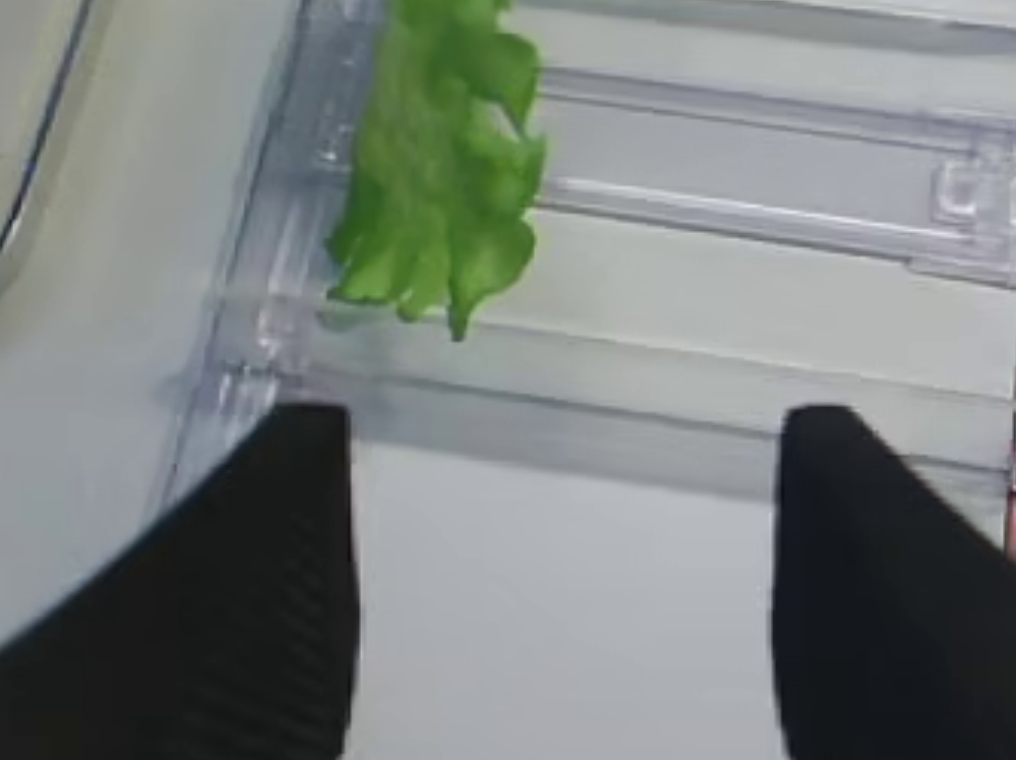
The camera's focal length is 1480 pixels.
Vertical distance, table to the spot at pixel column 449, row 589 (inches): 0.0
